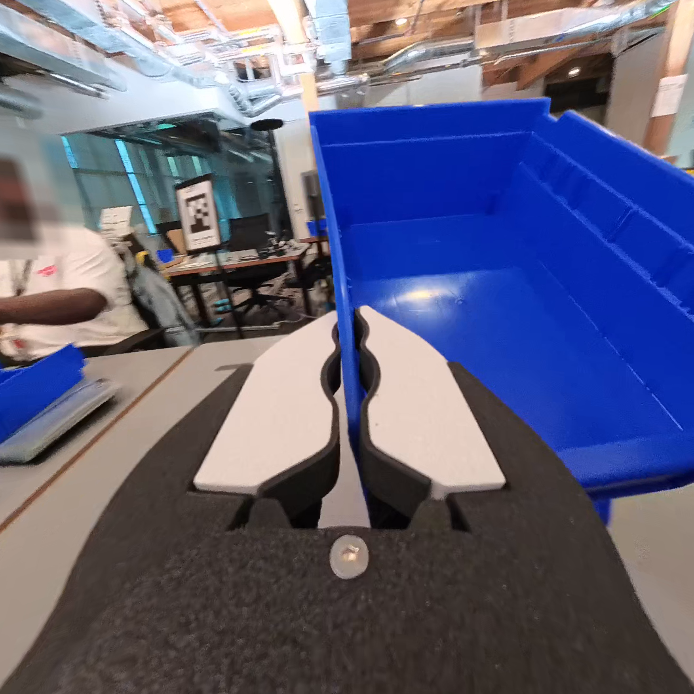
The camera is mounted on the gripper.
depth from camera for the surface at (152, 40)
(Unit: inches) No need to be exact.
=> 150 in
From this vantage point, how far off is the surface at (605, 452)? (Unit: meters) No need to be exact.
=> 0.12 m
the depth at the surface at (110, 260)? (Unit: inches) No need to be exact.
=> 45 in
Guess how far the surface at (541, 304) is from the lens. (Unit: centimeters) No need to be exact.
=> 25 cm
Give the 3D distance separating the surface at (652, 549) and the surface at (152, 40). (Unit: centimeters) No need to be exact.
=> 591 cm
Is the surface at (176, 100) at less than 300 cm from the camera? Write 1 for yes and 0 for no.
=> 0
